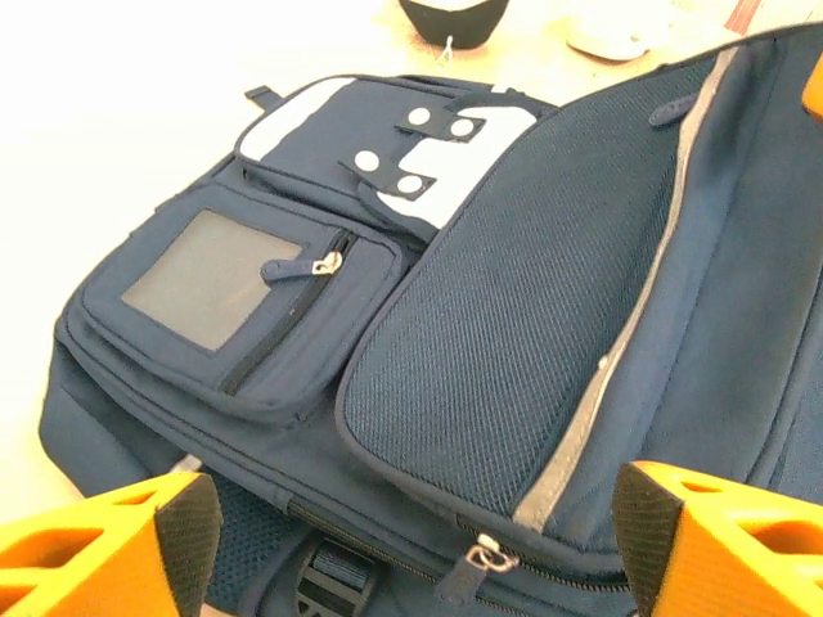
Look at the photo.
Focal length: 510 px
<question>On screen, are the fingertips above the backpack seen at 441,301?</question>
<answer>no</answer>
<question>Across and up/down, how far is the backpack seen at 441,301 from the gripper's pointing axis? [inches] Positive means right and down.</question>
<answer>(+0.4, +0.9)</answer>
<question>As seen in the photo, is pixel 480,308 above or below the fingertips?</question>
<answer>above</answer>
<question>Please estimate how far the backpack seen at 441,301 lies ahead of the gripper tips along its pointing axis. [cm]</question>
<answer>13.1</answer>
